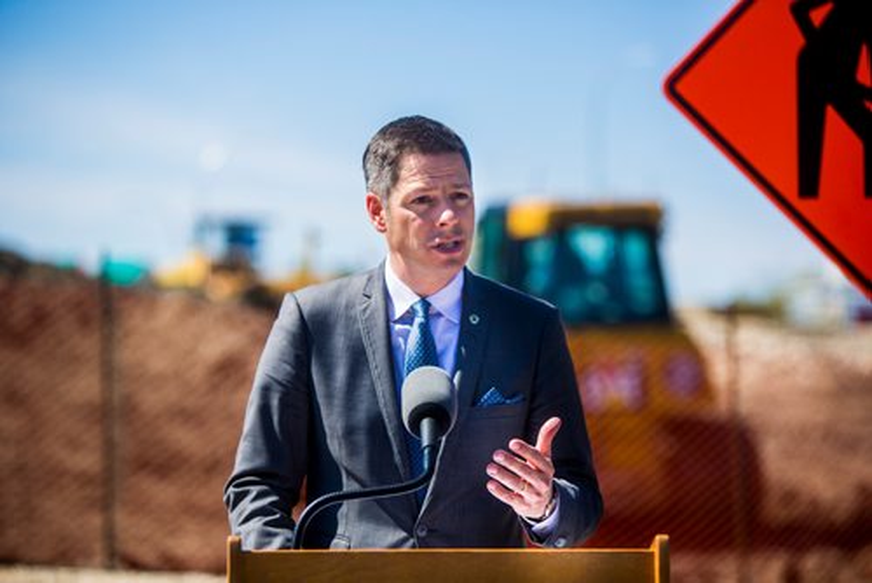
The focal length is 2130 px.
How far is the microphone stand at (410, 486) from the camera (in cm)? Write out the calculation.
Endpoints: (293, 548), (441, 436)
Physical size ≈ 33.8 cm
Size in pixels = √((441 - 293)² + (548 - 436)²) = 186 px
Depth = focal length × physical size / size in pixels = 2130 × 33.8 / 186 = 387.1 cm
